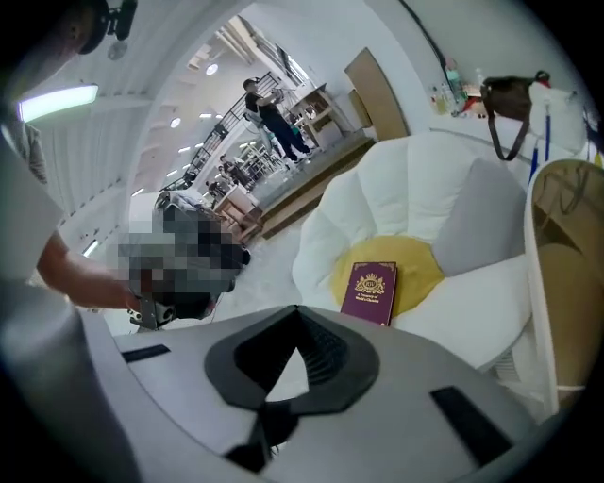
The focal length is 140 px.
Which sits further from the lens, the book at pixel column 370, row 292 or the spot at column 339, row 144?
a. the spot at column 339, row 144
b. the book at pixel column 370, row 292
a.

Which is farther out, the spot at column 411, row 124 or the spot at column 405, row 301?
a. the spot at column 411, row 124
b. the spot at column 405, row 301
a.

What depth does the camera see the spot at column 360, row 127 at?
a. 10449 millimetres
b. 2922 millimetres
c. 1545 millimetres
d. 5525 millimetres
c.

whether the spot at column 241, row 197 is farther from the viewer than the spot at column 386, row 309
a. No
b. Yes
b.

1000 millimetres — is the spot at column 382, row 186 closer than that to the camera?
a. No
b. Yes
b.

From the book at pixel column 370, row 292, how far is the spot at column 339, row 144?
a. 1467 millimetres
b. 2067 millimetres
b.

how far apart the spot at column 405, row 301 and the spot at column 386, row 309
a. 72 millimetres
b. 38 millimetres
a.

